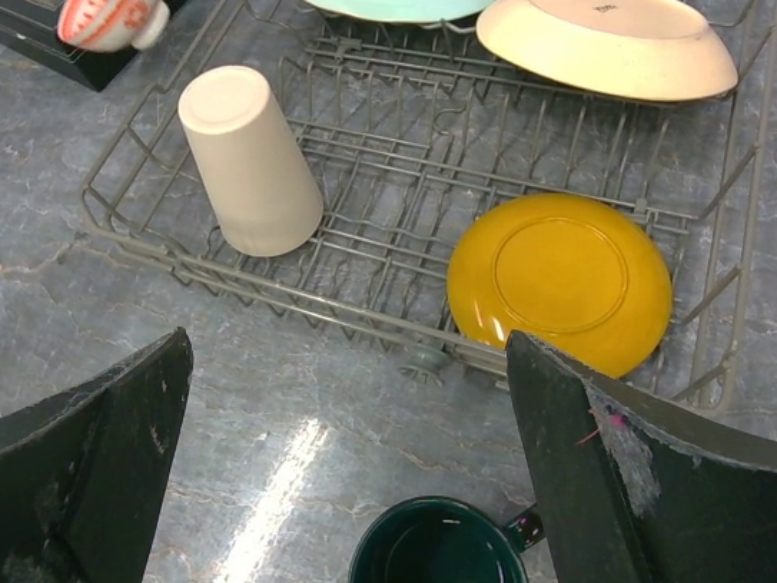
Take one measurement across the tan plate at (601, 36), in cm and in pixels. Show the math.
Real size ≈ 18.2 cm
Edges: (488, 7), (735, 69)
Size in pixels = sqrt((735 - 488)^2 + (69 - 7)^2) = 255 px
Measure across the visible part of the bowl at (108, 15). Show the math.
Real size ≈ 8.9 cm
Edges: (61, 14), (170, 10)
Size in pixels = sqrt((170 - 61)^2 + (14 - 10)^2) = 109 px
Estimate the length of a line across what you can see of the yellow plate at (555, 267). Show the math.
Real size ≈ 14.7 cm
Edges: (455, 249), (670, 307)
Size in pixels = sqrt((670 - 455)^2 + (307 - 249)^2) = 223 px
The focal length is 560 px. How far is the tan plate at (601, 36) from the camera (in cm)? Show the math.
Distance from the camera = focal length * real size / size in pixels = 560 * 18.2 / 255 = 40.0 cm
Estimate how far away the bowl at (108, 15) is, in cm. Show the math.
Distance from the camera = focal length * real size / size in pixels = 560 * 8.9 / 109 = 45.7 cm
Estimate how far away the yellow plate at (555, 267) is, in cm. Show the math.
Distance from the camera = focal length * real size / size in pixels = 560 * 14.7 / 223 = 36.9 cm
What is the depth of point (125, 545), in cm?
10.7
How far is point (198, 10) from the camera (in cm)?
62.4
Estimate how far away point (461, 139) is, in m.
0.474
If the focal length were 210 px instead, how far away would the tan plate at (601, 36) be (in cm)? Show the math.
Distance from the camera = focal length * real size / size in pixels = 210 * 18.2 / 255 = 15.0 cm
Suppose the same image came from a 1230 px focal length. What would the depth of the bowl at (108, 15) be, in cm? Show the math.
Distance from the camera = focal length * real size / size in pixels = 1230 * 8.9 / 109 = 100.4 cm
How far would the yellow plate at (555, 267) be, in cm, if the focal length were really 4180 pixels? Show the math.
Distance from the camera = focal length * real size / size in pixels = 4180 * 14.7 / 223 = 275.5 cm
